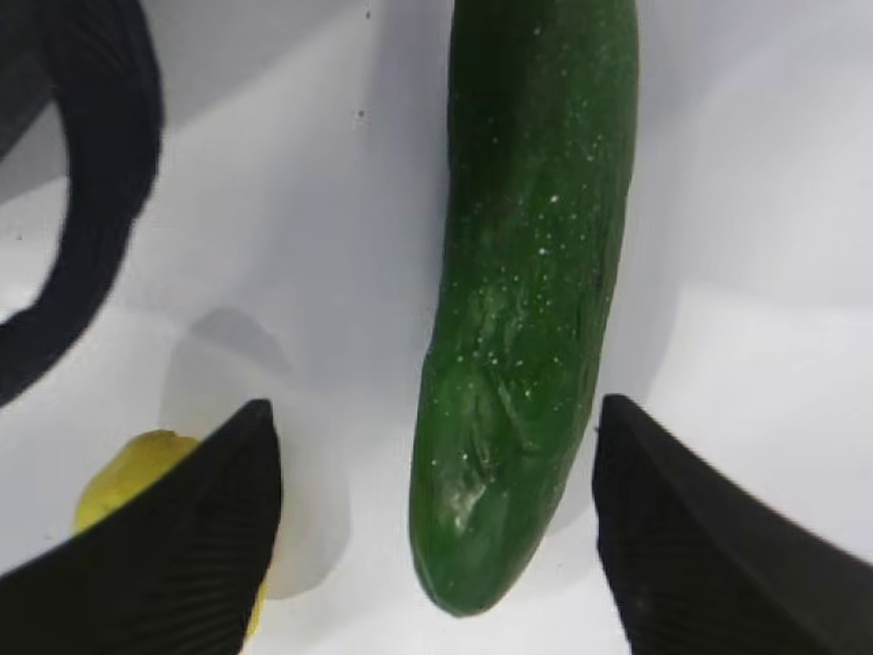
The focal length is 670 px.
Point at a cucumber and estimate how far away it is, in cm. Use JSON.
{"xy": [540, 68], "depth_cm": 14.0}
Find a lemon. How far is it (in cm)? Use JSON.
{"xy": [150, 453], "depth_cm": 18.8}
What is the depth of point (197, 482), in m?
0.09
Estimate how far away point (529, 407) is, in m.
0.14
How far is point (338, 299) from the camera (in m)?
0.20
